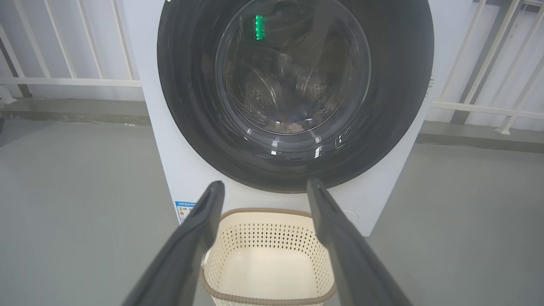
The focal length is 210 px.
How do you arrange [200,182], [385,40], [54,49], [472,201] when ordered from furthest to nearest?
[54,49] > [472,201] > [200,182] > [385,40]

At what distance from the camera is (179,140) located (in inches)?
17.83

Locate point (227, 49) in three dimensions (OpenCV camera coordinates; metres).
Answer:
(-0.081, -0.181, 0.379)

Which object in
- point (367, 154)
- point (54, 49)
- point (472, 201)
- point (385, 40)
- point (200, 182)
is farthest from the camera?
point (54, 49)

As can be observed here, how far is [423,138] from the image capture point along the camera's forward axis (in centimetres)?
118.6

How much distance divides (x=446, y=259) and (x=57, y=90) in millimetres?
1993

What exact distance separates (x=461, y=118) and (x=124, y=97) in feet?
6.88

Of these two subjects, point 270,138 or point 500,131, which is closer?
point 270,138

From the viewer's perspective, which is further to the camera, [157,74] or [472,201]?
[472,201]

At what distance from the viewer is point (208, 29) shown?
0.34 m

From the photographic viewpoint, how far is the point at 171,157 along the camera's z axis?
18.72 inches

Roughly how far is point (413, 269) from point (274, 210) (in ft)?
1.32

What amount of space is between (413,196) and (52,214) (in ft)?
4.09

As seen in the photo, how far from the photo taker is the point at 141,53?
0.36 meters

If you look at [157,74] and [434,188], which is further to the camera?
[434,188]

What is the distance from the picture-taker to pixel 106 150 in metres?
0.92

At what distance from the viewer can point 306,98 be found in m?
0.44

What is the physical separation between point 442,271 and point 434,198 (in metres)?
0.34

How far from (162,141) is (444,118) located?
161.7cm

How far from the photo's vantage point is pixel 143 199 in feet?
2.31

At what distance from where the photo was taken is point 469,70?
3.686ft

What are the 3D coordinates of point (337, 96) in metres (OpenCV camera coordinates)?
(0.135, -0.105, 0.421)

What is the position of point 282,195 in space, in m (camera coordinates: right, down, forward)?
(0.029, 0.121, 0.528)
